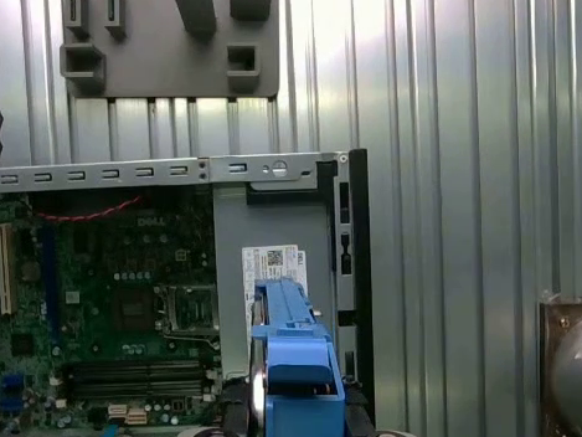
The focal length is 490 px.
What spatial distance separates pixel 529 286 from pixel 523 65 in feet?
0.716

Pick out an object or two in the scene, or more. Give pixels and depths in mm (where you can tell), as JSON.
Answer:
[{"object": "white sticker", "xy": [272, 272]}, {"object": "disk", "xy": [297, 416], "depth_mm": 127}]

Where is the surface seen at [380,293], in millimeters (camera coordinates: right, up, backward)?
(88, -74, -494)

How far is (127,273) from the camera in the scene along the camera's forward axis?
1.504 ft

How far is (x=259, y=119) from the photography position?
0.480 meters

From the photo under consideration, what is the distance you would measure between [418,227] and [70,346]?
360 mm

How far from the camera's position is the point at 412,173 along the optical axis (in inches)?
19.41

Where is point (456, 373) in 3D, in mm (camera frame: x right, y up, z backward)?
(165, -155, -503)

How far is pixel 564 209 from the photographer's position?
506 mm

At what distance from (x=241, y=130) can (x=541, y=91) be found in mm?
298

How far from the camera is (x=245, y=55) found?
0.448m

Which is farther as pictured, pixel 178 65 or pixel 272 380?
pixel 178 65

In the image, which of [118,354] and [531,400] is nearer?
[118,354]

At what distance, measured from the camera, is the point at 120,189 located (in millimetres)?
322

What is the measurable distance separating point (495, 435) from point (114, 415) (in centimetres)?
38.1

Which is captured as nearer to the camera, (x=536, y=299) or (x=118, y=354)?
(x=118, y=354)

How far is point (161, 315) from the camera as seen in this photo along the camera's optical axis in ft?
1.516

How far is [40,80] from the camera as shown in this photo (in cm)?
46.2
